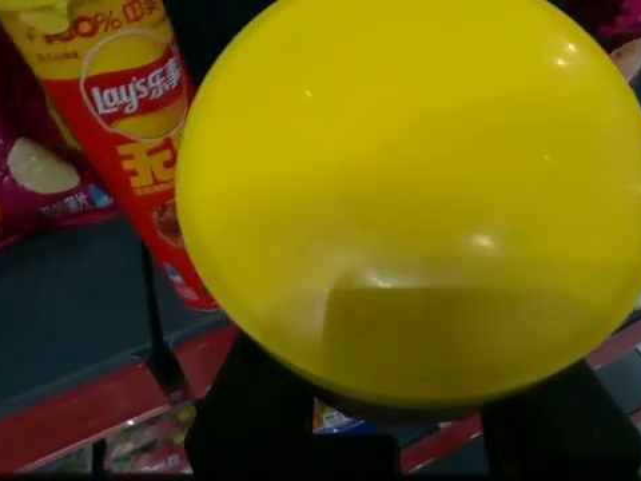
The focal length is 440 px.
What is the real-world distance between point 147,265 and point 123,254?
2.6 centimetres

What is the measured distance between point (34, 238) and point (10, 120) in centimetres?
10.2

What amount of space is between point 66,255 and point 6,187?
71 millimetres

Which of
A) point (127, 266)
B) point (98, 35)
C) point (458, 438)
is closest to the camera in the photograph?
point (98, 35)

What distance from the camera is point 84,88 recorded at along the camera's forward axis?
20.2cm

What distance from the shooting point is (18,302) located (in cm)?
35.3

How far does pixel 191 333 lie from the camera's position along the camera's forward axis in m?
0.296

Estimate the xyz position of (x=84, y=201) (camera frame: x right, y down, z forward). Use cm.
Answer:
(-20.9, -3.5, 40.5)

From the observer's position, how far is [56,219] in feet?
1.326

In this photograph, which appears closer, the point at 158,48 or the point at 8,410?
the point at 158,48

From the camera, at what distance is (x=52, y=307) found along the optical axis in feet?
1.117

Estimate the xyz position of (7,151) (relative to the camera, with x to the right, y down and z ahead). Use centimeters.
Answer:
(-25.4, -7.2, 37.5)

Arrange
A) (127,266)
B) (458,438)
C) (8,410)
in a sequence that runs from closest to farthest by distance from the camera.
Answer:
1. (8,410)
2. (127,266)
3. (458,438)

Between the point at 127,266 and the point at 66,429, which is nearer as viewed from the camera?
the point at 66,429

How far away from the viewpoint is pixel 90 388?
283 mm

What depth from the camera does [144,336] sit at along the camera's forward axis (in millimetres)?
303

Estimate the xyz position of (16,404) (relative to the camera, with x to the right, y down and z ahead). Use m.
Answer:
(-0.187, 0.101, 0.281)

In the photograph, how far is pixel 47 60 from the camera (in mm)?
196

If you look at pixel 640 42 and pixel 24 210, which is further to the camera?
pixel 24 210

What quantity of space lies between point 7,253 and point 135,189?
247 millimetres

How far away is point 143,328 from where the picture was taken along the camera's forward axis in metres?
0.309

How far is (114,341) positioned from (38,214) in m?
0.166

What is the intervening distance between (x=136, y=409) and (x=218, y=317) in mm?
79
